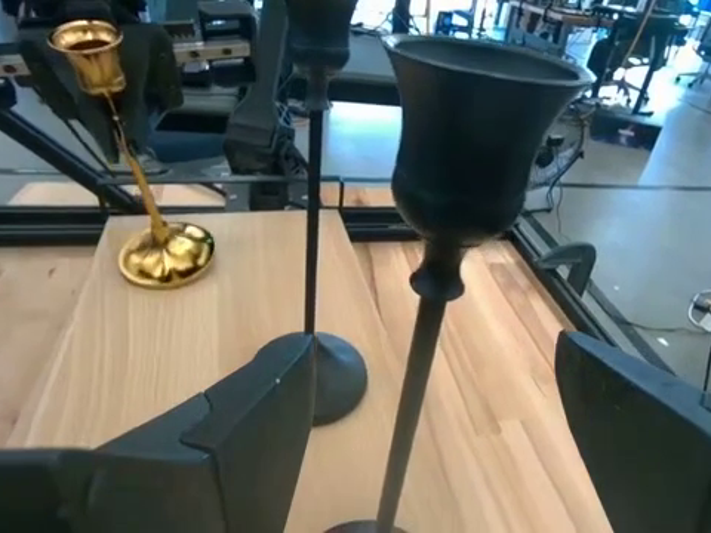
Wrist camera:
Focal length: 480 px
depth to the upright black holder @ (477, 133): 7cm
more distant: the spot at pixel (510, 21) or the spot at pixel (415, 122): the spot at pixel (510, 21)
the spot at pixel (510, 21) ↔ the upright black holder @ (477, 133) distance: 562cm
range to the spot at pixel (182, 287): 35cm
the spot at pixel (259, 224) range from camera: 43cm
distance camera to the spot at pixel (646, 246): 248cm
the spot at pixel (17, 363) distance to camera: 48cm
